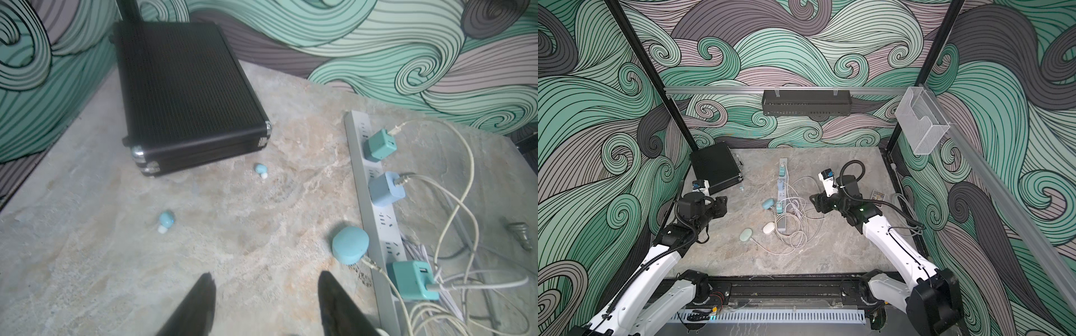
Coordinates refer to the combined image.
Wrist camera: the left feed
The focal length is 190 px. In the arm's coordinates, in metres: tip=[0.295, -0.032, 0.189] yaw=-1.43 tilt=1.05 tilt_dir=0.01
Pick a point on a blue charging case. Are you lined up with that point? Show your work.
Blue charging case: at (350, 244)
Where the gripper would land if lowered straight down: (235, 291)
Error right in the picture ~ 0.163 m
Error up in the picture ~ 0.055 m
Picture right, in the arm's axes = (cos(yaw), sin(yaw)) = (cos(-1.43), sin(-1.43)) = (0.140, -0.990)
Picture up, in the arm's axes = (-sin(yaw), cos(yaw)) = (0.990, 0.140)
Move = error right * picture right + error up * picture up = 0.163 * (0.140, -0.990) + 0.055 * (0.990, 0.140) = (0.077, -0.154) m
New position = tip + move = (0.295, -0.032) + (0.077, -0.154) = (0.372, -0.186) m
Distance to move = sqrt(0.077**2 + (-0.154)**2) = 0.172 m
Lined up (within 0.02 m)? 0.172 >= 0.02, so no
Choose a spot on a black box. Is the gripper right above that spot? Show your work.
Black box: at (180, 87)
Where the gripper would land if lowered straight down: (235, 291)
Error right in the picture ~ -0.120 m
Error up in the picture ~ 0.275 m
Picture right, in the arm's axes = (cos(yaw), sin(yaw)) = (cos(-1.43), sin(-1.43)) = (0.140, -0.990)
Picture up, in the arm's axes = (-sin(yaw), cos(yaw)) = (0.990, 0.140)
Move = error right * picture right + error up * picture up = -0.120 * (0.140, -0.990) + 0.275 * (0.990, 0.140) = (0.255, 0.157) m
New position = tip + move = (0.295, -0.032) + (0.255, 0.157) = (0.550, 0.125) m
Distance to move = sqrt(0.255**2 + 0.157**2) = 0.299 m
Lined up (within 0.02 m)? 0.299 >= 0.02, so no
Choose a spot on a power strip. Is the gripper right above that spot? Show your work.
Power strip: at (381, 221)
Where the gripper would land if lowered straight down: (235, 291)
Error right in the picture ~ 0.231 m
Error up in the picture ~ 0.092 m
Picture right, in the arm's axes = (cos(yaw), sin(yaw)) = (cos(-1.43), sin(-1.43)) = (0.140, -0.990)
Picture up, in the arm's axes = (-sin(yaw), cos(yaw)) = (0.990, 0.140)
Move = error right * picture right + error up * picture up = 0.231 * (0.140, -0.990) + 0.092 * (0.990, 0.140) = (0.123, -0.216) m
New position = tip + move = (0.295, -0.032) + (0.123, -0.216) = (0.418, -0.248) m
Distance to move = sqrt(0.123**2 + (-0.216)**2) = 0.249 m
Lined up (within 0.02 m)? 0.249 >= 0.02, so no
